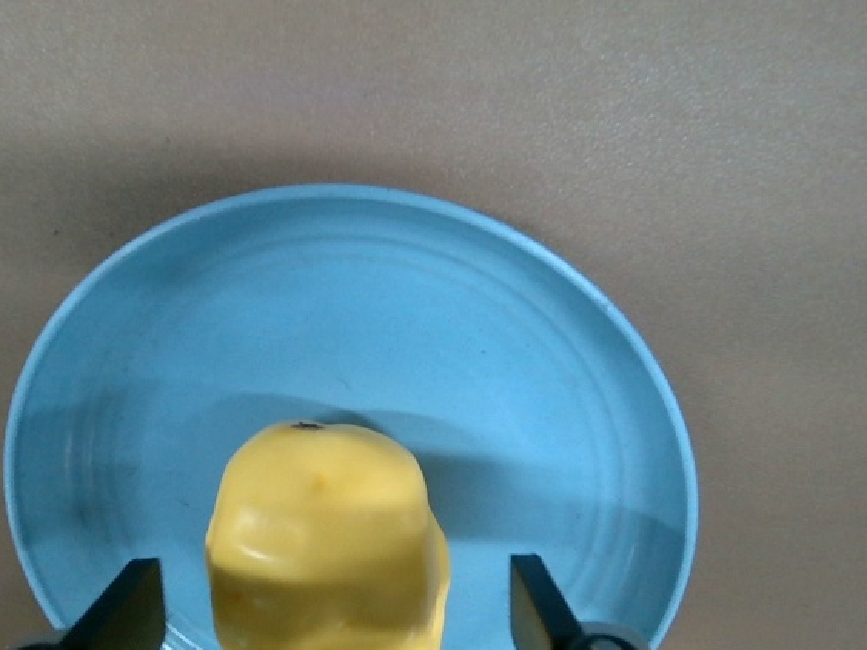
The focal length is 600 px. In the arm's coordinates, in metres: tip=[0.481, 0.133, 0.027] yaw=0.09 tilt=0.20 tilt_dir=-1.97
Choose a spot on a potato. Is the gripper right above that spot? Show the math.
Potato: at (330, 578)
Where the gripper would land: (338, 579)
Error right in the image ~ 0.000 m
Error up in the image ~ 0.012 m
Image right, in the arm's axes = (cos(yaw), sin(yaw)) = (cos(0.09), sin(0.09)) = (0.996, 0.090)
Image up, in the arm's axes = (-sin(yaw), cos(yaw)) = (-0.090, 0.996)
Move = error right * image right + error up * image up = 0.000 * (0.996, 0.090) + 0.012 * (-0.090, 0.996) = (-0.001, 0.012) m
Goal = tip + move = (0.481, 0.133) + (-0.001, 0.012) = (0.480, 0.145) m
Length of the move = sqrt((-0.001)**2 + 0.012**2) = 0.012 m
Lined up (within 0.02 m)? 0.012 < 0.02, so yes
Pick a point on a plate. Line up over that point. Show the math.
Plate: at (498, 344)
Where the gripper would land: (338, 579)
Error right in the image ~ 0.043 m
Error up in the image ~ 0.060 m
Image right, in the arm's axes = (cos(yaw), sin(yaw)) = (cos(0.09), sin(0.09)) = (0.996, 0.090)
Image up, in the arm's axes = (-sin(yaw), cos(yaw)) = (-0.090, 0.996)
Move = error right * image right + error up * image up = 0.043 * (0.996, 0.090) + 0.060 * (-0.090, 0.996) = (0.037, 0.064) m
Goal = tip + move = (0.481, 0.133) + (0.037, 0.064) = (0.518, 0.197) m
Length of the move = sqrt(0.037**2 + 0.064**2) = 0.074 m
Already lined up (within 0.02 m)? 0.074 >= 0.02, so no
